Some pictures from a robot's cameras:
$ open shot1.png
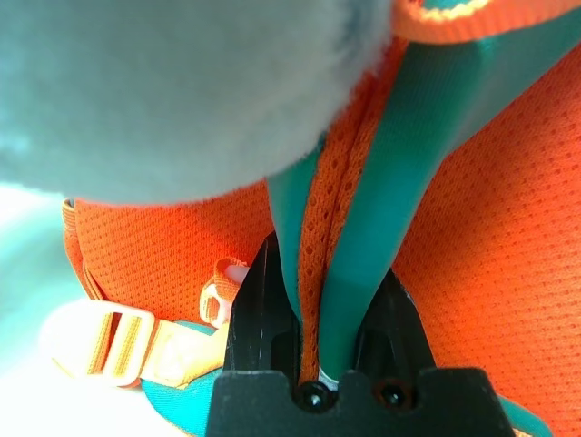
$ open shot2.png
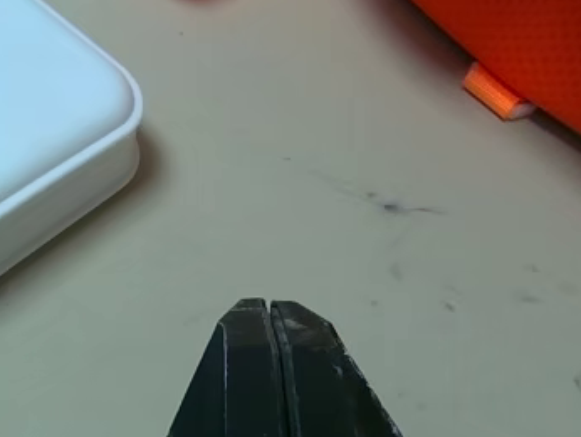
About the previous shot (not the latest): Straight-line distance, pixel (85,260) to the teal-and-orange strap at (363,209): 5 inches.
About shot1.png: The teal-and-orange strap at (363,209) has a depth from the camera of 3 inches.
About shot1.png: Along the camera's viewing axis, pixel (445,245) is 4 inches out.
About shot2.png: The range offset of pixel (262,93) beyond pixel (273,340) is 5 inches.
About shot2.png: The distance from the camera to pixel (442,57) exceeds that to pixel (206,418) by 7 inches.
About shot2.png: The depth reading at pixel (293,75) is 9 inches.
